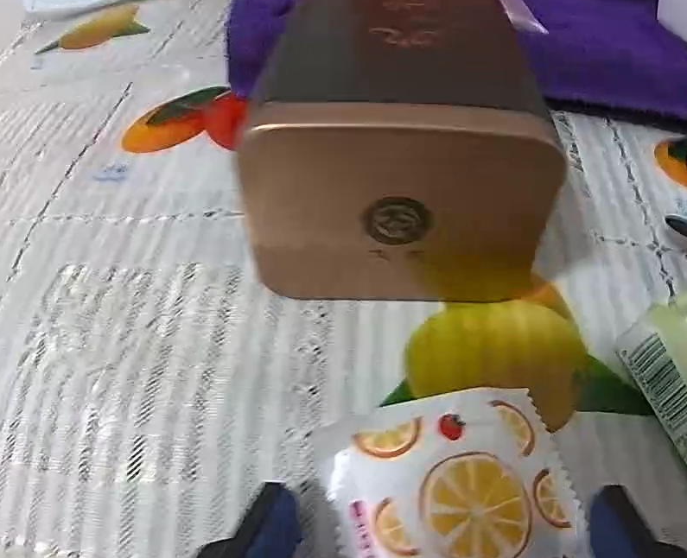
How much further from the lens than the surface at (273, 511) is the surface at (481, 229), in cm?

3.9 centimetres

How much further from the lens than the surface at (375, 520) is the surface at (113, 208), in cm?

8.2 centimetres

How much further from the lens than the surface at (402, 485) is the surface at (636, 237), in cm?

6.2 centimetres

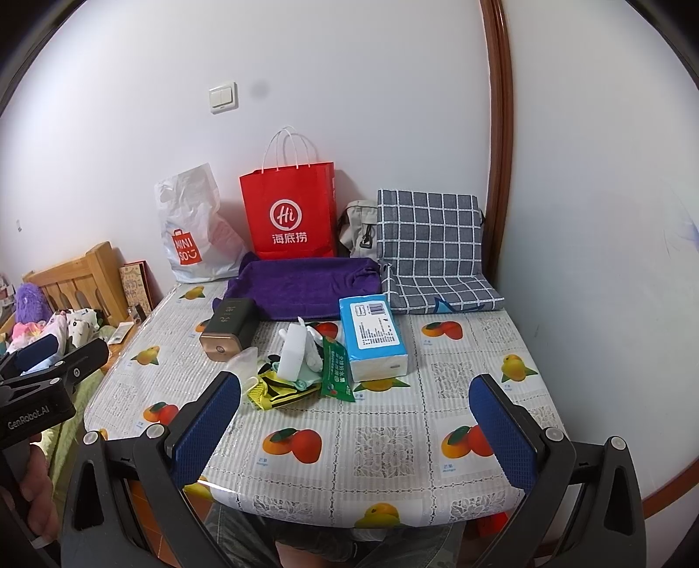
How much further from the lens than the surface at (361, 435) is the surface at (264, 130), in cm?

29.0 centimetres

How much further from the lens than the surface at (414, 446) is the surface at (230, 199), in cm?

42.0 centimetres

